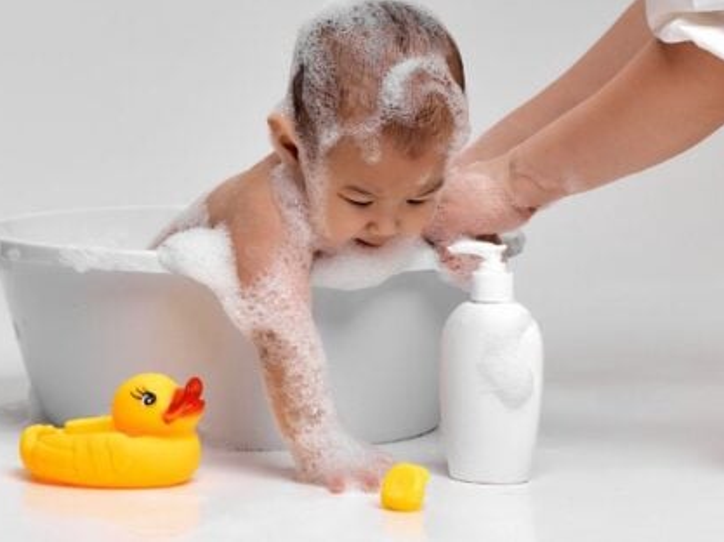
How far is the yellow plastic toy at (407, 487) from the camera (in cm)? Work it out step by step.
Edges: (379, 487), (427, 487)
Actual size ≈ 3.6 cm
Apparent size = 427 - 379 = 48 px
Focal length ≈ 3080 px
Distance from the camera = focal length · actual size / apparent size = 3080 · 3.6 / 48 = 231.0 cm
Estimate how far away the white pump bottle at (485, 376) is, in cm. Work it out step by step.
Edges: (489, 242), (489, 484)
Actual size ≈ 19.0 cm
Apparent size = 484 - 242 = 242 px
Distance from the camera = focal length · actual size / apparent size = 3080 · 19.0 / 242 = 241.8 cm
